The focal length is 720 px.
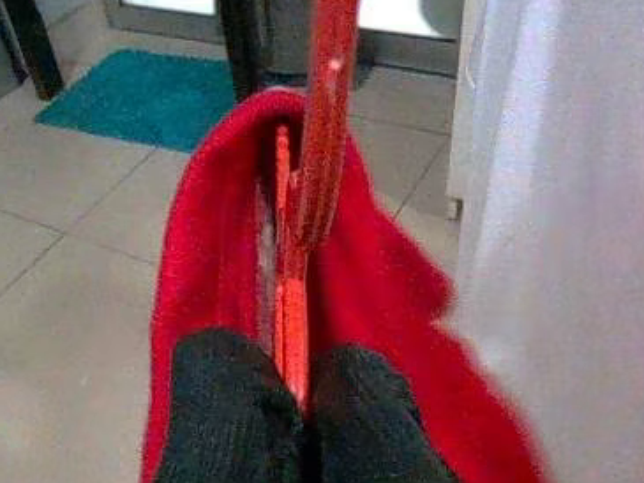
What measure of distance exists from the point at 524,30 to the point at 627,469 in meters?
0.28

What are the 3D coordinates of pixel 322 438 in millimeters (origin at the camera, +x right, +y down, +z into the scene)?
(0, 21, 74)

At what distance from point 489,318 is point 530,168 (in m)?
0.15

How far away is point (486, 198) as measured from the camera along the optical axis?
0.56 metres

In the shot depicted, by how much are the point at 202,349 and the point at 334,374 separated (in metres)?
0.02

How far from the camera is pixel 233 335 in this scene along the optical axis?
87mm

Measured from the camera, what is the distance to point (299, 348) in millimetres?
108

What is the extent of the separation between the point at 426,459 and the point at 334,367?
0.02m

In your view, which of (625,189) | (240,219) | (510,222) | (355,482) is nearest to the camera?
(355,482)

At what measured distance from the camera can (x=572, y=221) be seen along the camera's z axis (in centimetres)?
47.1

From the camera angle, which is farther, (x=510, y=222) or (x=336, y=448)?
(x=510, y=222)

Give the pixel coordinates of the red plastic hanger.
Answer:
(304, 185)

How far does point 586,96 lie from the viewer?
0.42 meters

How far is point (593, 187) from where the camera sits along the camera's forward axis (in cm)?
43.9

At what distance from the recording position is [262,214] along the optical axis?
0.14m

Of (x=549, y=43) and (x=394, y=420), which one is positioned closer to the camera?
(x=394, y=420)

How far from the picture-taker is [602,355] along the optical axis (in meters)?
0.48

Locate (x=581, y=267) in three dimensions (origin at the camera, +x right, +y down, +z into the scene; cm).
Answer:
(16.1, 1.7, 47.3)

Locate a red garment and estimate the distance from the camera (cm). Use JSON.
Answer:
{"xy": [376, 309], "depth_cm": 14.2}
